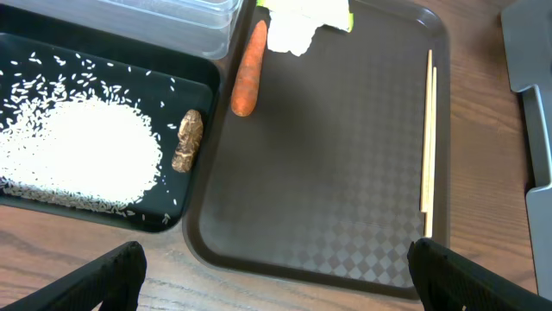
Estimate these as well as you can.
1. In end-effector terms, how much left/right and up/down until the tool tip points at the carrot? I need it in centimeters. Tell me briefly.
Approximately 3.6 cm left and 0.6 cm up.
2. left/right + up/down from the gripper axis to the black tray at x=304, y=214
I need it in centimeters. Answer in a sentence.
You'd move 3.0 cm right and 12.7 cm down.
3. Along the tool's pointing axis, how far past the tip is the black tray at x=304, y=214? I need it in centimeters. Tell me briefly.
Close to 18.4 cm.
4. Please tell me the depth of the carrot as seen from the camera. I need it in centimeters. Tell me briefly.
Depth: 34.0 cm.
